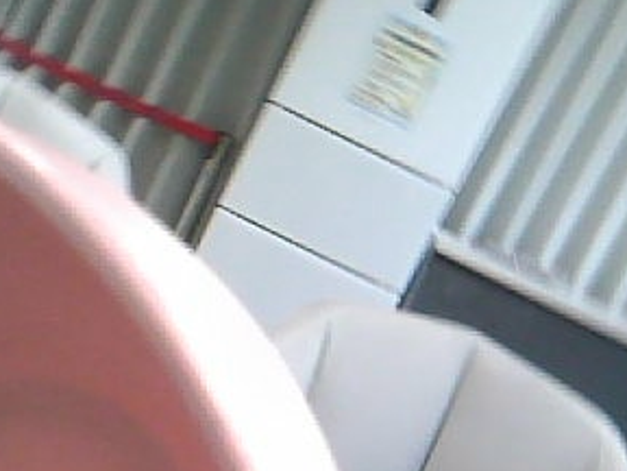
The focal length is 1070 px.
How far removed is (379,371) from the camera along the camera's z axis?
106.9cm

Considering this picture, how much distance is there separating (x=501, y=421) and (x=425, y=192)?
2003 mm

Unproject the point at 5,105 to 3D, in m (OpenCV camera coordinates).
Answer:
(-0.434, -0.182, 1.531)

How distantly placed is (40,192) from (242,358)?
0.95 inches

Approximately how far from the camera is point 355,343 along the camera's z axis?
1069 millimetres

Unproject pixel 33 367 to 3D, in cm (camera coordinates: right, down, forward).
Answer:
(-3.8, 1.8, 14.4)

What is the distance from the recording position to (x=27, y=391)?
14.6cm

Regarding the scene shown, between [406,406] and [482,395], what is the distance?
0.082 m

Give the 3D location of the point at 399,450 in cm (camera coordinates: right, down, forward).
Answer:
(8.6, 21.4, 106.0)

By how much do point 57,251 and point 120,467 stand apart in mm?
34

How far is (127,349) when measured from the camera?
137 millimetres

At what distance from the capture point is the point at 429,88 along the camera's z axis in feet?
9.946

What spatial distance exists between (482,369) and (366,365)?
0.131 metres

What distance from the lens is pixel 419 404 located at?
107.6 cm

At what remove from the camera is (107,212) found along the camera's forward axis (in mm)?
96

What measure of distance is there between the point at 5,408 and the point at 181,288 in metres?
0.062

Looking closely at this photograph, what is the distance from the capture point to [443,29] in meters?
3.022

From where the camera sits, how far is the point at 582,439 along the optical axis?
105.9 cm
